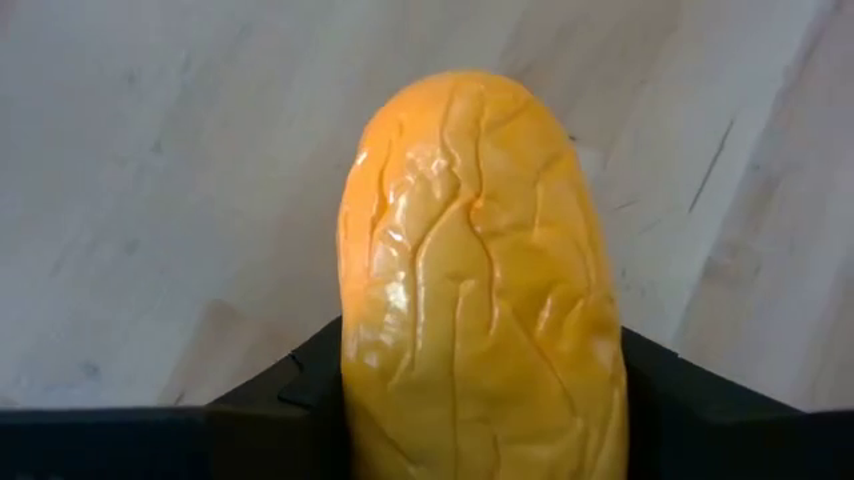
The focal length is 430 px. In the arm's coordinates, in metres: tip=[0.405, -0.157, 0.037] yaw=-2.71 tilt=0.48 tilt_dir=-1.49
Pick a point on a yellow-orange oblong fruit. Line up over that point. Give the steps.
Yellow-orange oblong fruit: at (485, 371)
Spot straight below the gripper: (470, 319)
Gap right in the image ≈ -0.010 m (measured in the arm's xy plane; from this camera angle, the point appears right of the landing spot)
Gap up in the image ≈ -0.004 m
Image right, in the arm's axes = (cos(yaw), sin(yaw)) = (cos(-2.71), sin(-2.71)) = (-0.908, -0.418)
Image up, in the arm's axes = (-sin(yaw), cos(yaw)) = (0.418, -0.908)
Move = gap right × image right + gap up × image up = -0.010 × (-0.908, -0.418) + (-0.004) × (0.418, -0.908) = (0.007, 0.008) m
Target = tip + move = (0.405, -0.157) + (0.007, 0.008) = (0.412, -0.149) m
Length of the move = √(0.007² + 0.008²) = 0.011 m
Lined up already (within 0.02 m)? 0.011 < 0.02, so yes
